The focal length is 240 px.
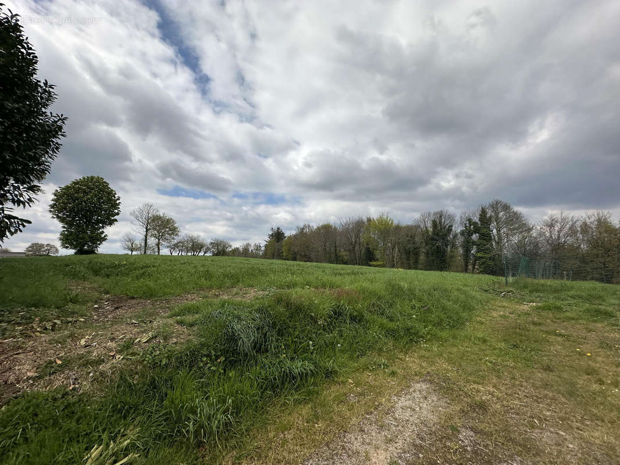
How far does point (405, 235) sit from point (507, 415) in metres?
40.4

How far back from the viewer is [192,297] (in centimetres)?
690

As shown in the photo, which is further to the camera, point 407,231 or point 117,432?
point 407,231

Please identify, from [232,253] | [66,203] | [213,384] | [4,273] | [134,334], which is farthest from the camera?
[232,253]

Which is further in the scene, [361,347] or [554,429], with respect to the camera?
[361,347]

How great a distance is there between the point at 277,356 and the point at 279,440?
1.56m

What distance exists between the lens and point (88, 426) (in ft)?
8.12

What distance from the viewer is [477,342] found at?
5.28 meters

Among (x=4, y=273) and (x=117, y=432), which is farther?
(x=4, y=273)

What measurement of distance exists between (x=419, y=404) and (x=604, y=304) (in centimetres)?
1087

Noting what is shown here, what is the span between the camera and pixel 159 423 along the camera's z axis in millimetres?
2650

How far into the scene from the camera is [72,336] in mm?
3762

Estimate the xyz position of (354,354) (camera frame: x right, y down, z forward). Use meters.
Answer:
(0.84, 2.31, 4.50)

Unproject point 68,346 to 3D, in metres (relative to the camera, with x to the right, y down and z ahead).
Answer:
(-3.50, 1.66, 3.45)

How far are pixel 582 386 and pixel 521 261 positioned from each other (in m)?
13.6

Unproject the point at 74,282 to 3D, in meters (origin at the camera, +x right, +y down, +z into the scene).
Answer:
(-8.09, 1.73, 8.15)

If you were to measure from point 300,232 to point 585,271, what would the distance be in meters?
49.0

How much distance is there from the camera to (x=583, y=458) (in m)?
2.30

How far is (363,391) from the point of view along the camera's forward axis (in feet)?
11.3

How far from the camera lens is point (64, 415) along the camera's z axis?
2.53m

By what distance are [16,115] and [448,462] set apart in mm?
9309

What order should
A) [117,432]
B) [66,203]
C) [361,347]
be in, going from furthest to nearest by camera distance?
[66,203] → [361,347] → [117,432]

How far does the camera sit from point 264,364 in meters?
3.77
